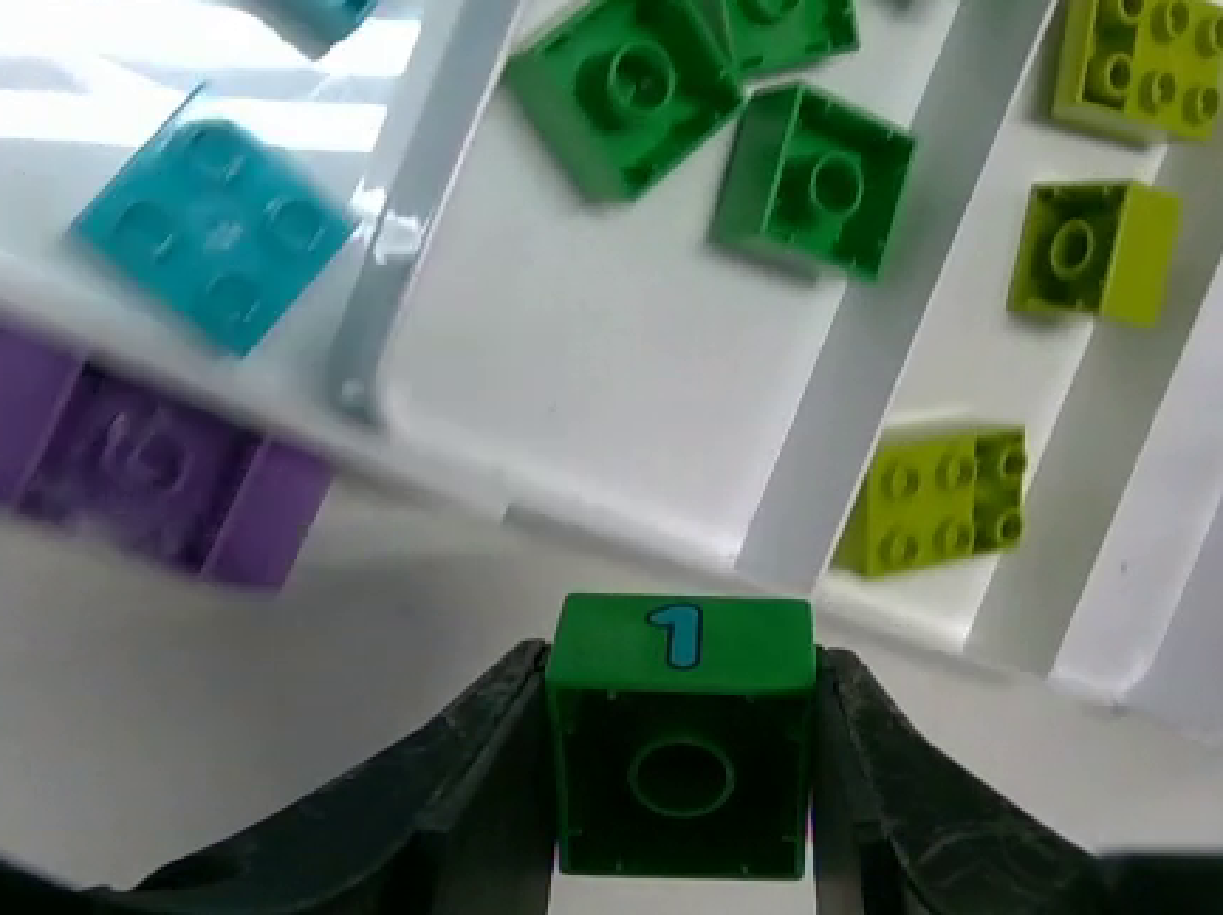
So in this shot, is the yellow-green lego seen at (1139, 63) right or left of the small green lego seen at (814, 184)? Right
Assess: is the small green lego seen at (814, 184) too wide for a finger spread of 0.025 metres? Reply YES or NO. YES
